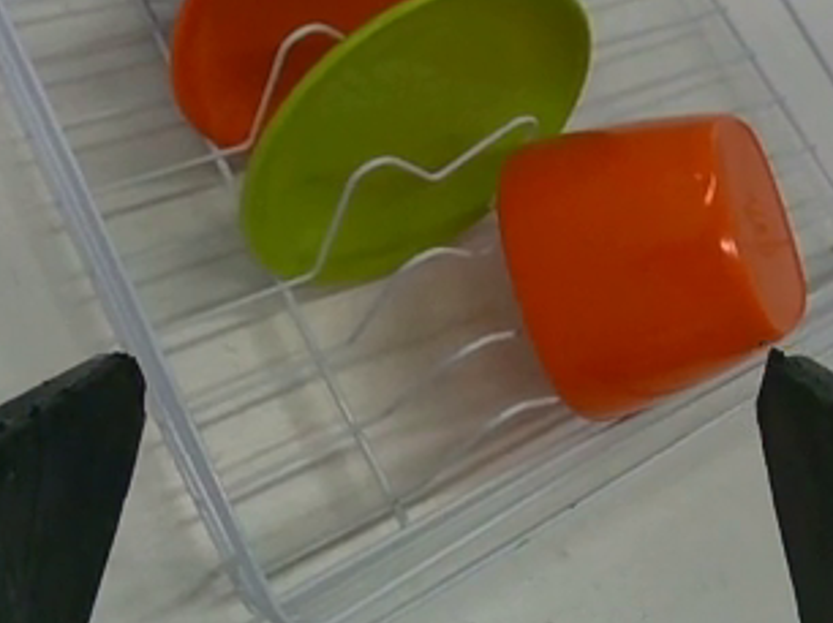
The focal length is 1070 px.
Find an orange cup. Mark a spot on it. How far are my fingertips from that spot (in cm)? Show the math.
Where the fingertips would meet: at (437, 421), depth: about 14.8 cm
Orange cup: at (651, 251), depth: about 35.3 cm
Ahead = object depth - fingertip depth = 35.3 - 14.8 = 20.5 cm
Right of the fingertips: about 6.0 cm
Down from the fingertips: about -2.2 cm
Total distance = sqrt(ahead^2 + right^2 + down^2) = sqrt(20.5^2 + 6.0^2 + (-2.2)^2) = 21.5 cm
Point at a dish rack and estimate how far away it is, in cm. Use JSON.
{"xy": [374, 439], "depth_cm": 41.7}
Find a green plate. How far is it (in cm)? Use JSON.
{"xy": [475, 53], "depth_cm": 36.7}
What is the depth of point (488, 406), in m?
0.444
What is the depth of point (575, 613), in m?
0.425
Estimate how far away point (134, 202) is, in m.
0.414
